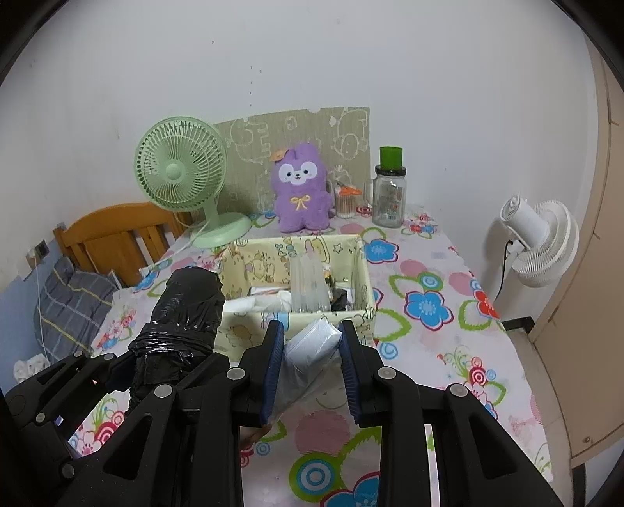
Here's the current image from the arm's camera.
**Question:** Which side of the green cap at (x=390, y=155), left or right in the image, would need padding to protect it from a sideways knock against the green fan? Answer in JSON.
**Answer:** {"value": "left"}

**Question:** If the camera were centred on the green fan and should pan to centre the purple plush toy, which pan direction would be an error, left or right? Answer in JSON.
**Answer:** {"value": "left"}

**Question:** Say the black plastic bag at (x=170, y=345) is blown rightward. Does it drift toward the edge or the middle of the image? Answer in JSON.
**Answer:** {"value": "the middle"}

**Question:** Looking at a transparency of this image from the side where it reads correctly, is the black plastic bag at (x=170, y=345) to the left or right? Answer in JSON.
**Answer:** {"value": "left"}

